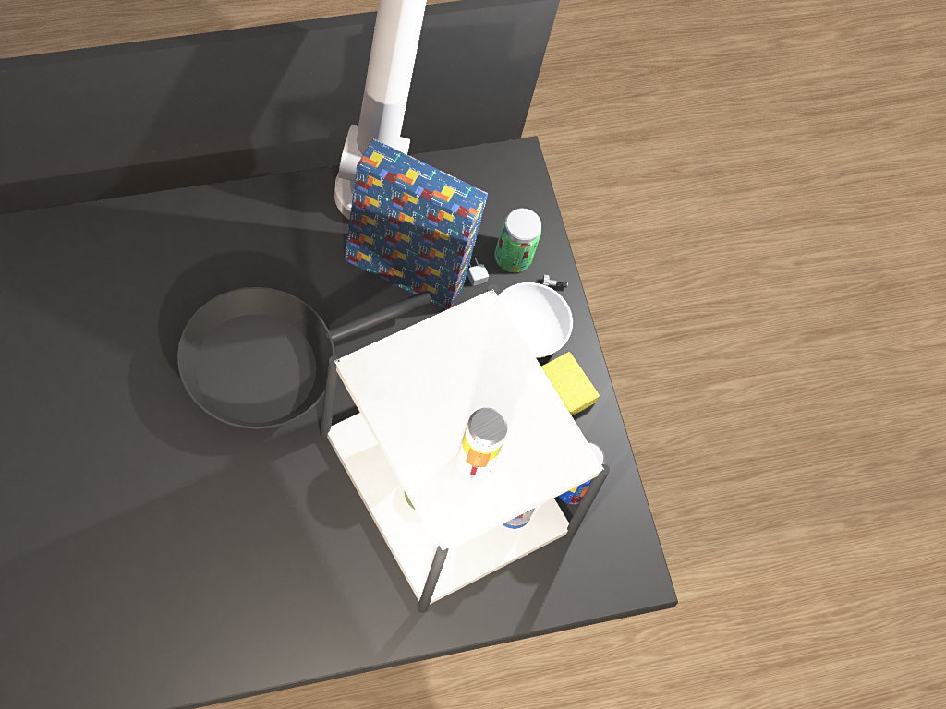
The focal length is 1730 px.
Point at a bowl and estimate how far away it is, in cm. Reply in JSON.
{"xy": [539, 317], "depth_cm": 278.6}
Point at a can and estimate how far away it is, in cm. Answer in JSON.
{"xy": [481, 443], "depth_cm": 225.4}
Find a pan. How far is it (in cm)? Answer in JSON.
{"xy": [265, 354], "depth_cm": 269.7}
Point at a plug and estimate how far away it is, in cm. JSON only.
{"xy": [478, 274], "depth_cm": 278.4}
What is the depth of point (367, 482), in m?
2.615
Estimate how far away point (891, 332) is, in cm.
381.6
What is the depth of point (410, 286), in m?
2.763
